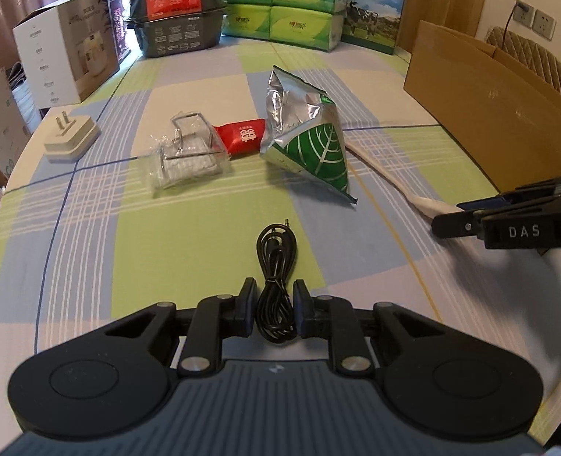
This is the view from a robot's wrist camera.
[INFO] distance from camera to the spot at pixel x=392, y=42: 47.8 centimeters.
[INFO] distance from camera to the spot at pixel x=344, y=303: 9.8 centimeters.
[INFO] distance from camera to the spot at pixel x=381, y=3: 41.5 centimeters.
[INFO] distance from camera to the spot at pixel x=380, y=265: 19.1 centimeters.
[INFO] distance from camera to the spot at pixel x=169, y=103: 31.9 centimeters.
